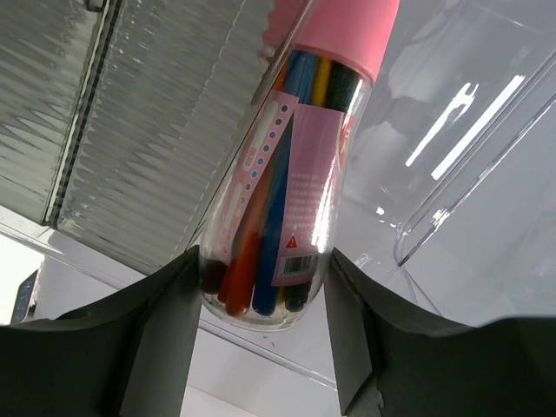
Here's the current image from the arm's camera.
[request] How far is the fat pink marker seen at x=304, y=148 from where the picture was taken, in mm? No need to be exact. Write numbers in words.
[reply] One hundred four millimetres.
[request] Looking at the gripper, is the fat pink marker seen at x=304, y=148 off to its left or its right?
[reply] Right.
